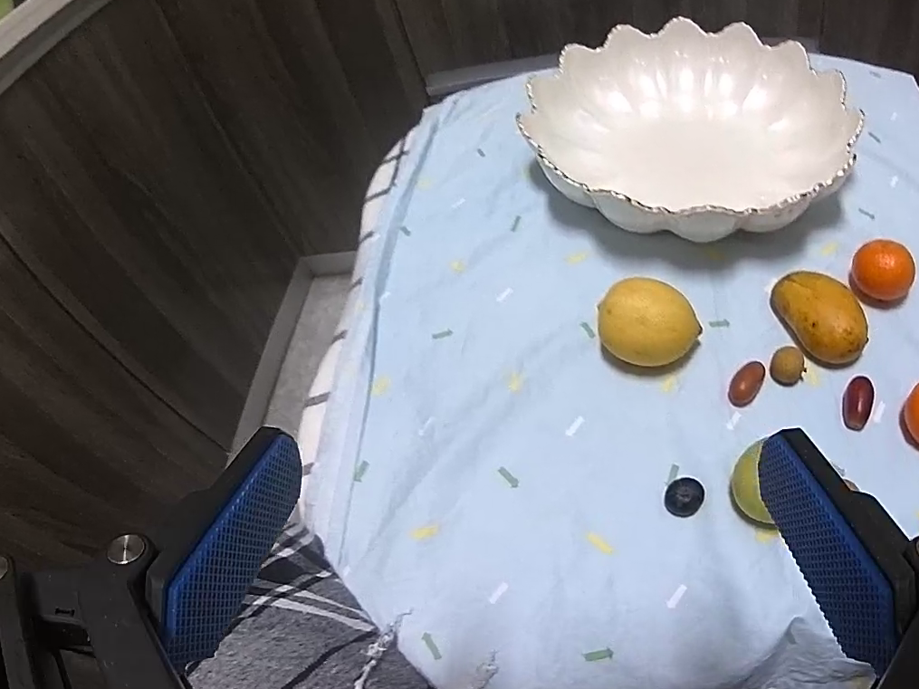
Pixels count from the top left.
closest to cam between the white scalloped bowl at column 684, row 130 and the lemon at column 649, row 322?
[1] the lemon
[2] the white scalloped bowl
1
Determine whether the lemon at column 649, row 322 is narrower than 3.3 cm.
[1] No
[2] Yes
1
